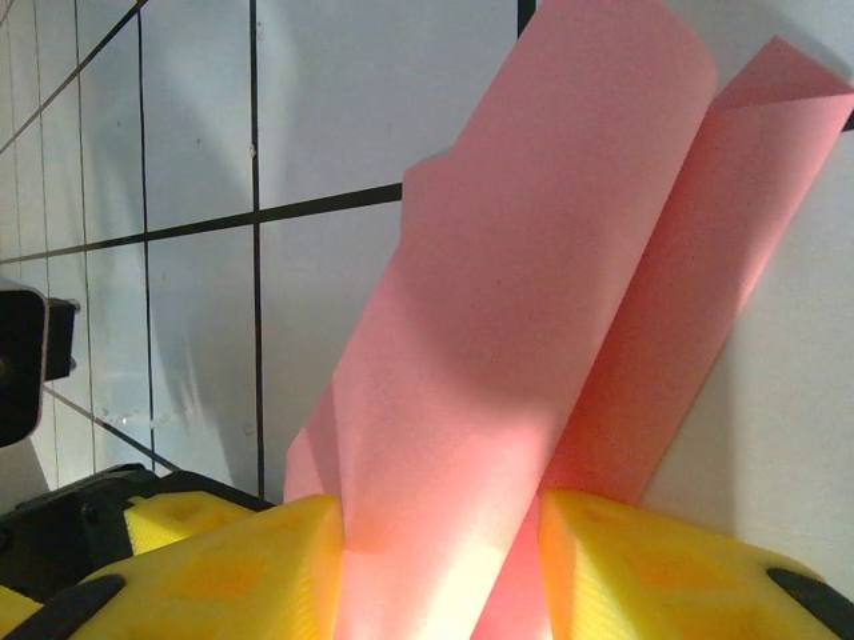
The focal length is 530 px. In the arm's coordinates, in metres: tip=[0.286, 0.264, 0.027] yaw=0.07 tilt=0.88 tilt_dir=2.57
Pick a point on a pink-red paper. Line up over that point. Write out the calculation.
Pink-red paper: at (434, 427)
Where the gripper would land: (446, 516)
Gap right in the picture ≈ -0.004 m
Gap up in the picture ≈ 0.015 m
Picture right, in the arm's axes = (cos(yaw), sin(yaw)) = (cos(0.07), sin(0.07)) = (0.998, 0.070)
Picture up, in the arm's axes = (-sin(yaw), cos(yaw)) = (-0.070, 0.998)
Move = gap right * picture right + gap up * picture up = -0.004 * (0.998, 0.070) + 0.015 * (-0.070, 0.998) = (-0.005, 0.015) m
Target = tip + move = (0.286, 0.264) + (-0.005, 0.015) = (0.281, 0.279) m
Length of the move = sqrt((-0.005)^2 + 0.015^2) = 0.016 m
Lined up to begin with (within 0.02 m)? 0.016 < 0.02, so yes
